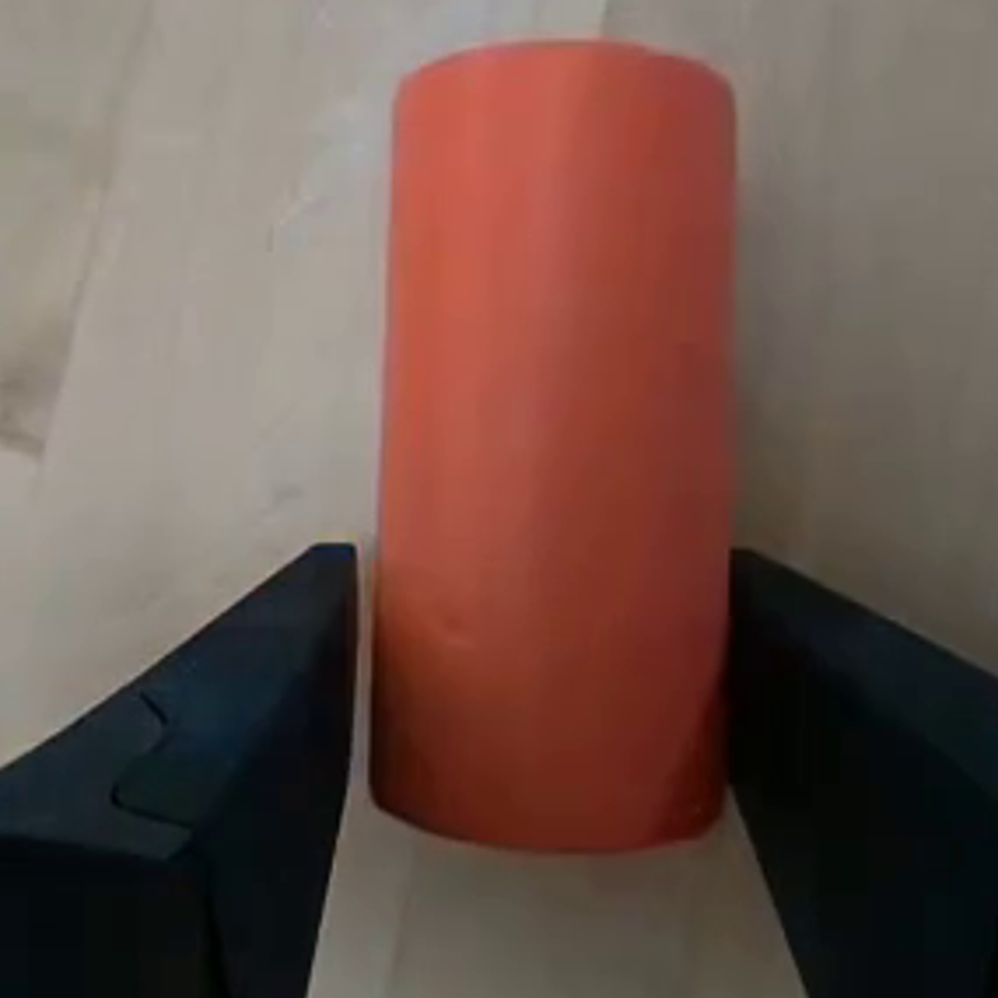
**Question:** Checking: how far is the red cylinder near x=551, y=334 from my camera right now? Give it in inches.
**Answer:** ~3.2 inches

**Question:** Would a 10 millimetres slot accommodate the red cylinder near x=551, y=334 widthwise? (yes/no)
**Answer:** no

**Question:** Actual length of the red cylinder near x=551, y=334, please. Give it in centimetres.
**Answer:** ~5.8 centimetres

